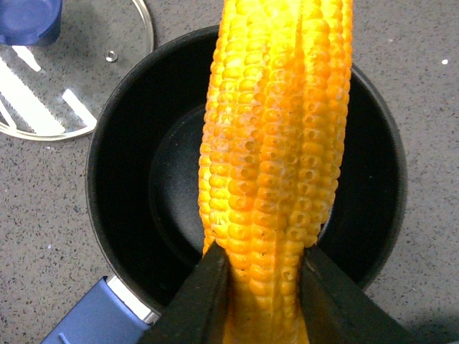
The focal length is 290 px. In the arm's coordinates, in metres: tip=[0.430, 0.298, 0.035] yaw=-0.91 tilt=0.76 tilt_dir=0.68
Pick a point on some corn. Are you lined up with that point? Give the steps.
Corn: pixel (273, 145)
Spot straight below the gripper: (252, 239)
Offset right in the picture ≈ 0.004 m
Offset up in the picture ≈ 0.026 m
Picture right, in the arm's axes = (cos(yaw), sin(yaw)) = (cos(-0.91), sin(-0.91)) = (0.614, -0.790)
Picture up, in the arm's axes = (-sin(yaw), cos(yaw)) = (0.790, 0.614)
Move = offset right × picture right + offset up × picture up = 0.004 × (0.614, -0.790) + 0.026 × (0.790, 0.614) = (0.023, 0.013) m
New position = tip + move = (0.430, 0.298) + (0.023, 0.013) = (0.453, 0.311) m
Length of the move = √(0.023² + 0.013²) = 0.026 m
Lined up (within 0.02 m)? 0.026 ≥ 0.02, so no
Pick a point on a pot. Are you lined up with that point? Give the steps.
Pot: pixel (142, 185)
Spot straight below the gripper: (252, 239)
Offset right in the picture ≈ -0.076 m
Offset up in the picture ≈ 0.040 m
Picture right, in the arm's axes = (cos(yaw), sin(yaw)) = (cos(-0.91), sin(-0.91)) = (0.614, -0.790)
Picture up, in the arm's axes = (-sin(yaw), cos(yaw)) = (0.790, 0.614)
Move = offset right × picture right + offset up × picture up = -0.076 × (0.614, -0.790) + 0.040 × (0.790, 0.614) = (-0.015, 0.085) m
New position = tip + move = (0.430, 0.298) + (-0.015, 0.085) = (0.415, 0.383) m
Length of the move = √((-0.015)² + 0.085²) = 0.086 m
Lined up (within 0.02 m)? 0.086 ≥ 0.02, so no
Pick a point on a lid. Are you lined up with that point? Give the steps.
Lid: pixel (59, 78)
Spot straight below the gripper: (252, 239)
Offset right in the picture ≈ -0.157 m
Offset up in the picture ≈ 0.134 m
Picture right, in the arm's axes = (cos(yaw), sin(yaw)) = (cos(-0.91), sin(-0.91)) = (0.614, -0.790)
Picture up, in the arm's axes = (-sin(yaw), cos(yaw)) = (0.790, 0.614)
Move = offset right × picture right + offset up × picture up = -0.157 × (0.614, -0.790) + 0.134 × (0.790, 0.614) = (0.009, 0.206) m
New position = tip + move = (0.430, 0.298) + (0.009, 0.206) = (0.439, 0.504) m
Length of the move = √(0.009² + 0.206²) = 0.206 m
Lined up (within 0.02 m)? 0.206 ≥ 0.02, so no
